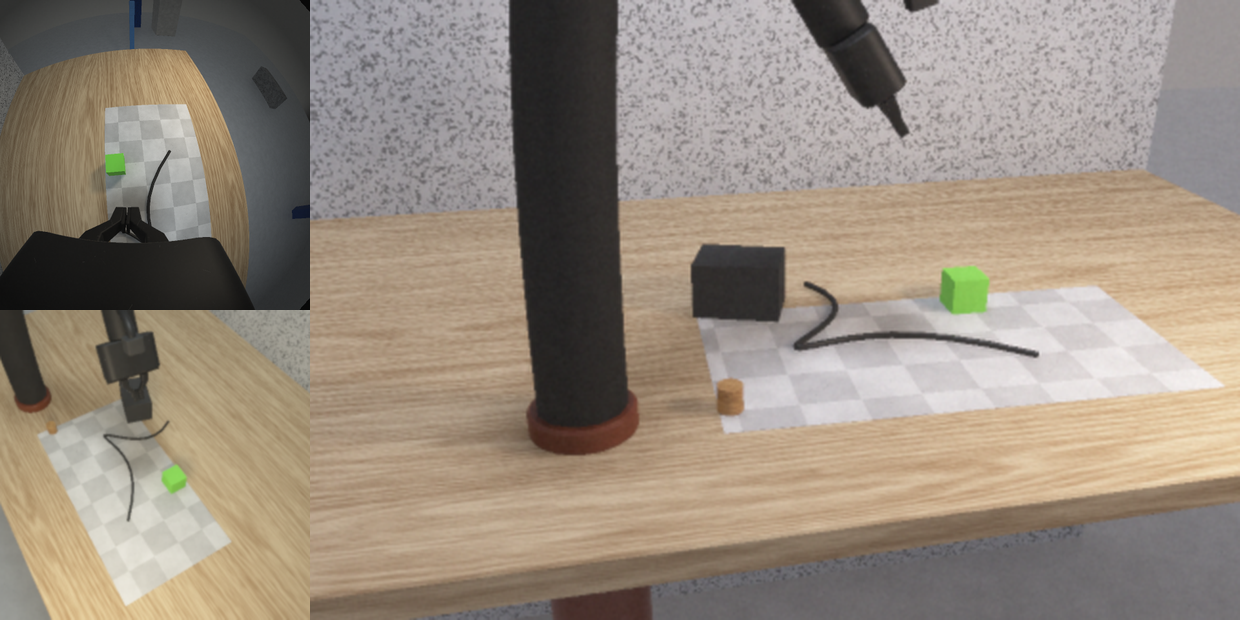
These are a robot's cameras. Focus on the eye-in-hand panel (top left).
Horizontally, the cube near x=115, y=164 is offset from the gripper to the left.
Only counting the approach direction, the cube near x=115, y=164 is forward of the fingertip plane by 0.176 m.
